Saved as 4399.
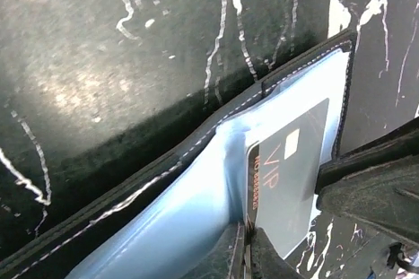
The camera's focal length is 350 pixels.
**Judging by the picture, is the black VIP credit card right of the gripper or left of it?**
right

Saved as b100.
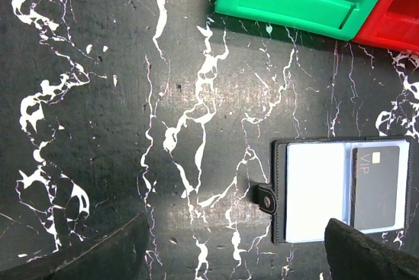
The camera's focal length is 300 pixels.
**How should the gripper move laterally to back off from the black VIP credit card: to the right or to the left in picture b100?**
left

